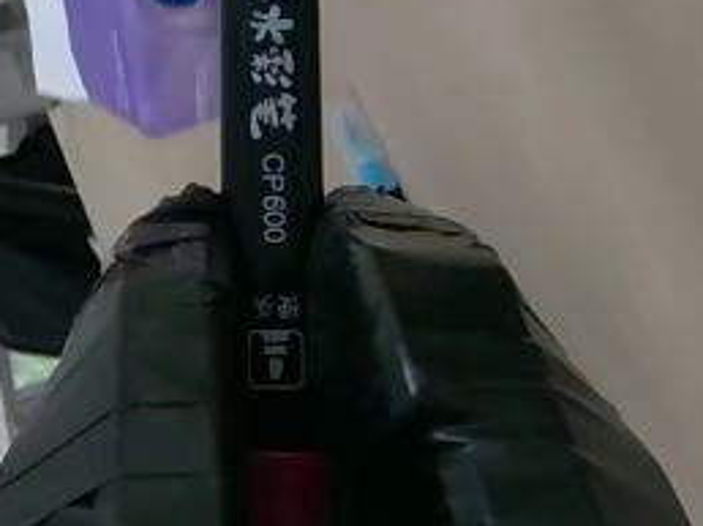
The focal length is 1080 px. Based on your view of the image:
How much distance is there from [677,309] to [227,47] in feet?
0.540

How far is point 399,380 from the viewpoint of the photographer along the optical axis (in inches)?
2.67

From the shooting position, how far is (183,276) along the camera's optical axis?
79 mm

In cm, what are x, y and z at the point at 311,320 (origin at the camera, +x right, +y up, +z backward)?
(-0.3, -0.5, -8.9)

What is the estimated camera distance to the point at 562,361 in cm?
7.3

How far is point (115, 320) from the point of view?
0.239 feet

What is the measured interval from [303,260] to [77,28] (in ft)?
0.888

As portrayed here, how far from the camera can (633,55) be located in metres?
0.217

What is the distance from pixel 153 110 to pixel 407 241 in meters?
0.254

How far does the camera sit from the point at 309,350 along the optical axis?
3.51 inches

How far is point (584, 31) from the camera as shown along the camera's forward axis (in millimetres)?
226

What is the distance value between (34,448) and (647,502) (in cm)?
3.6

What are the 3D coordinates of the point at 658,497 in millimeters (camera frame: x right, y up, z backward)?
(17, -13, -68)

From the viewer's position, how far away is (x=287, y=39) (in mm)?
90

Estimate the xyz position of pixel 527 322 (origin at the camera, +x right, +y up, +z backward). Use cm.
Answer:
(1.1, -0.4, -7.6)

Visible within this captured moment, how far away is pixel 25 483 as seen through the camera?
6.4 cm

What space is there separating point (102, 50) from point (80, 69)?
0.086 feet
